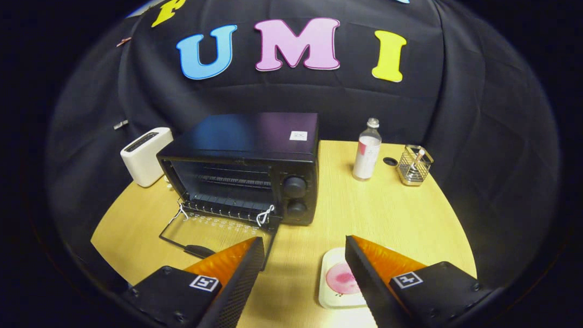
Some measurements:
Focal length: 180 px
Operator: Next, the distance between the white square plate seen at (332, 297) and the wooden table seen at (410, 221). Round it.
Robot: 28 centimeters
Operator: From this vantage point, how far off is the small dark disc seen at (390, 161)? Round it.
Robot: 56 centimeters
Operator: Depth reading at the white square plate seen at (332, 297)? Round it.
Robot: 21 centimeters
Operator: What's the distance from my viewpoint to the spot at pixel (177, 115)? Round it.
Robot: 78 centimeters
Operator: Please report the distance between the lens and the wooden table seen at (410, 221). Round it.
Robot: 34 centimeters
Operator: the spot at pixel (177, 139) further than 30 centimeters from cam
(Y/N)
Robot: Y
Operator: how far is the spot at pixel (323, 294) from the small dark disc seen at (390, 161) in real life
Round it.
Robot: 53 centimeters
